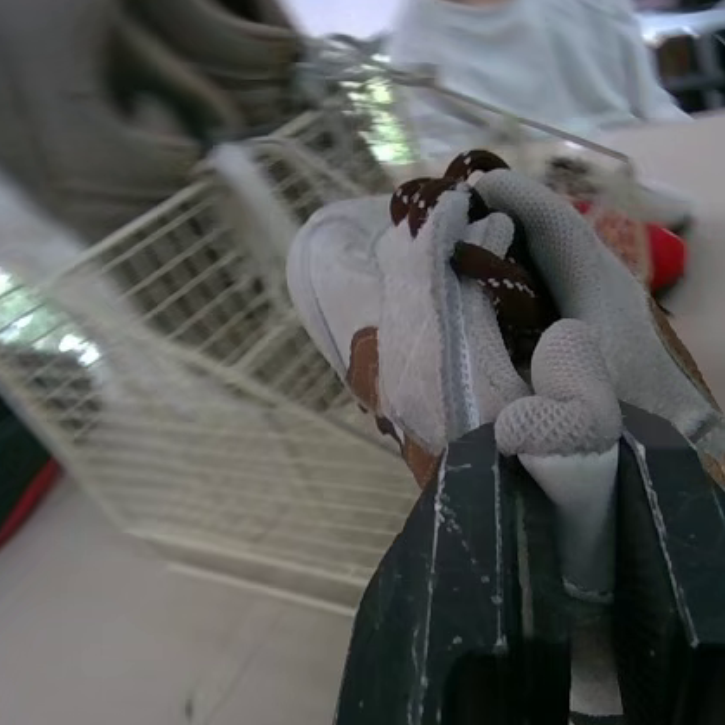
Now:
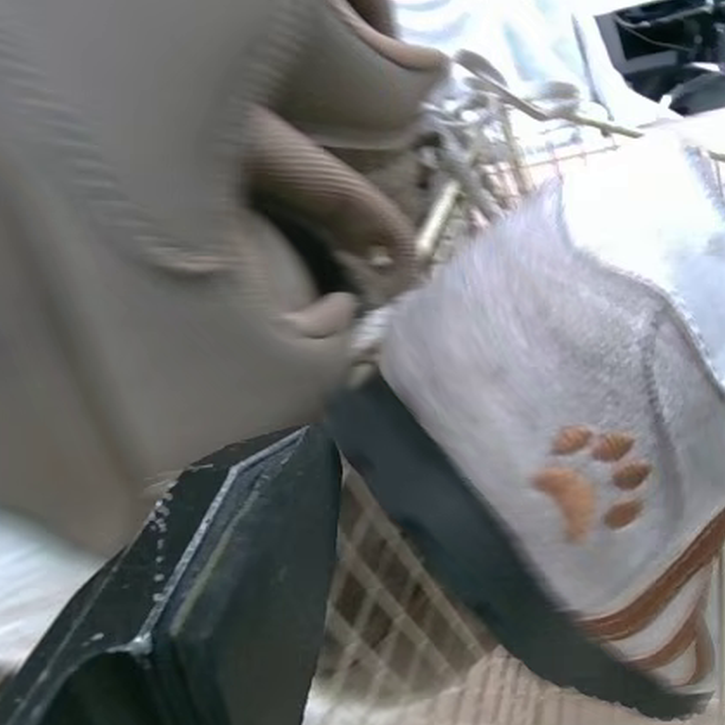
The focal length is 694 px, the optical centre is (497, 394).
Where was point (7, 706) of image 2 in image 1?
on the gripper
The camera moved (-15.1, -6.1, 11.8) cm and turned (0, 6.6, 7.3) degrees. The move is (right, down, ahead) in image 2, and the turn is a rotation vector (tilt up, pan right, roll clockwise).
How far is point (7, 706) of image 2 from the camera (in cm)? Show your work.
Same point in image 1: it moves with the camera, so can't triangulate
Estimated depth ≈ 5.3 cm
